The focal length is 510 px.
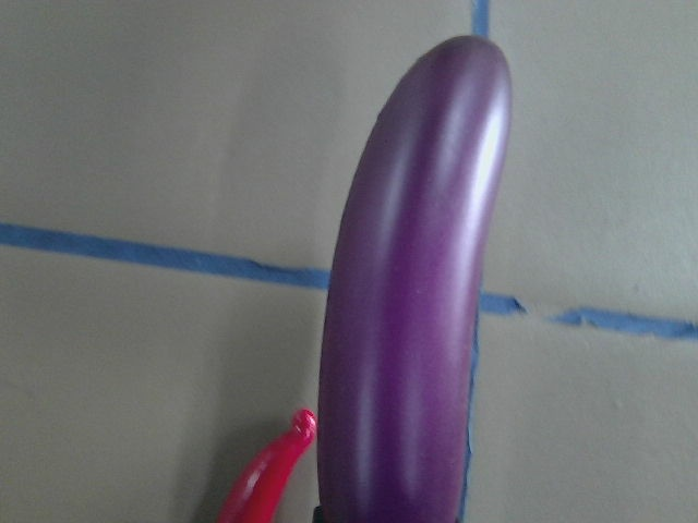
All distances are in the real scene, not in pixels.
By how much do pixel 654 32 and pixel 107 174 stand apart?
34.4 cm

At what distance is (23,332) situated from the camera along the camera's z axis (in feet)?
0.799

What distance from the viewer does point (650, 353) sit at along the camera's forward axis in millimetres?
290

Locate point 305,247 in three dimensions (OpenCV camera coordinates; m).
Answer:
(-0.023, -0.009, 0.272)

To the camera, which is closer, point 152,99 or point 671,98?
point 152,99

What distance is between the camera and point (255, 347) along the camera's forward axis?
0.259 meters

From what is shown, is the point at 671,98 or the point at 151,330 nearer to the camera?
the point at 151,330

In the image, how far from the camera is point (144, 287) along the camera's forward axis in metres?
0.255

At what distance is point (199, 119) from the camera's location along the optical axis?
0.274 meters

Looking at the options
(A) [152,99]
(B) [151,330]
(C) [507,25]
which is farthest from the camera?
(C) [507,25]

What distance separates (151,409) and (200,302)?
5.6cm

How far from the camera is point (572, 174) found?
30.1 centimetres

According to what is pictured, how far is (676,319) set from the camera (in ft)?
0.969

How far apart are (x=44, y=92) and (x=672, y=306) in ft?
1.212

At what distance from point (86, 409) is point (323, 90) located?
0.206m

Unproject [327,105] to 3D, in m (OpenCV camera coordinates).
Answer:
(-0.012, -0.090, 0.286)

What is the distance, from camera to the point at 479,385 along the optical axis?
272mm

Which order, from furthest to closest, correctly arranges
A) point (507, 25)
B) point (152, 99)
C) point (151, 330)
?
point (507, 25) > point (152, 99) > point (151, 330)

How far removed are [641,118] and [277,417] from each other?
28.1 cm

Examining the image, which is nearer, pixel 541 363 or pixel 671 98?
pixel 541 363

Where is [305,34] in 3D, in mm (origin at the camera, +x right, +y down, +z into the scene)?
(-25, -132, 291)

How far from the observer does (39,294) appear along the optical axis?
9.73 inches

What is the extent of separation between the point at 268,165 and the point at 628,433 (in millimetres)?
248
